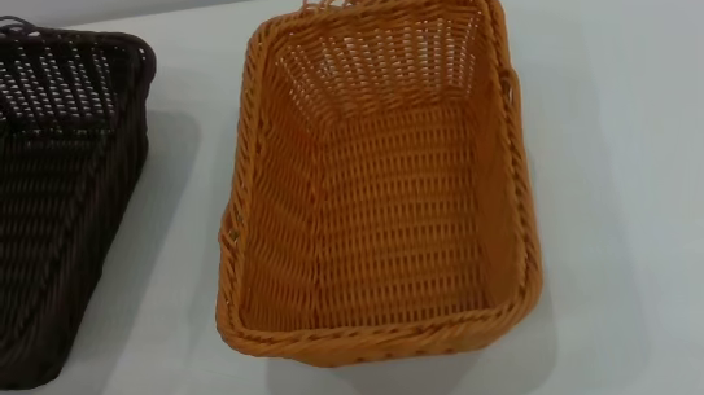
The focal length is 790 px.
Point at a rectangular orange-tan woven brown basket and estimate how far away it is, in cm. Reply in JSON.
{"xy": [377, 179], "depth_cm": 61.8}
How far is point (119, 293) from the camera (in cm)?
60.8
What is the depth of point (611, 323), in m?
0.524
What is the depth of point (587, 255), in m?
0.555
